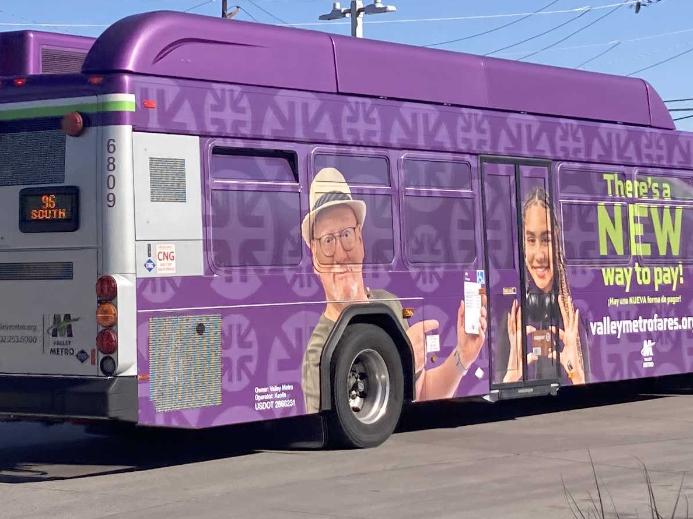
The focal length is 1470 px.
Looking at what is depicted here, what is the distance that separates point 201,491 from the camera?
10755 millimetres

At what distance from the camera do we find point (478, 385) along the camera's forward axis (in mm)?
14148

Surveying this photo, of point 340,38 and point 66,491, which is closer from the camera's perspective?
point 66,491

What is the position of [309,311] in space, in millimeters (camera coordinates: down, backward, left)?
(430, -12232, 307)

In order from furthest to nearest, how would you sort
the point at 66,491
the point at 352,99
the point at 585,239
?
the point at 585,239, the point at 352,99, the point at 66,491

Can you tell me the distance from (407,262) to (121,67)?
12.2 ft

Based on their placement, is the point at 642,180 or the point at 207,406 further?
the point at 642,180

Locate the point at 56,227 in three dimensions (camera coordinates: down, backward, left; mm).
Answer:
(-239, -10986, 2155)

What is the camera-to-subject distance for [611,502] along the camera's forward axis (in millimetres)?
9874

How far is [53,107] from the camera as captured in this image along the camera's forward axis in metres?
11.0

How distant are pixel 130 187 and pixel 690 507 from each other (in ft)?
14.8

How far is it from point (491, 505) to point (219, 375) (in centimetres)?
250

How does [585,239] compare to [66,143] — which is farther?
[585,239]

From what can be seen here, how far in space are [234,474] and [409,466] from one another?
1438mm

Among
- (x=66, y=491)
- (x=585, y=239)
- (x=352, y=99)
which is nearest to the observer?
(x=66, y=491)

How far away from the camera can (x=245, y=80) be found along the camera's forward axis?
11.8 meters

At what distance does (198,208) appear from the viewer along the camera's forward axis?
11.3m

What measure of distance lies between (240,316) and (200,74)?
1.91 m

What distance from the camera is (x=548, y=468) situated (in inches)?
461

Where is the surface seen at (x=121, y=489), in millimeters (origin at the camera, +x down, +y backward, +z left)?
(1704, -10950, 1668)

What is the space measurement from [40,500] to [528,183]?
6.45 meters

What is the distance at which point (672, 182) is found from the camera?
16926 millimetres

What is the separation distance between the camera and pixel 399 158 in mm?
13356
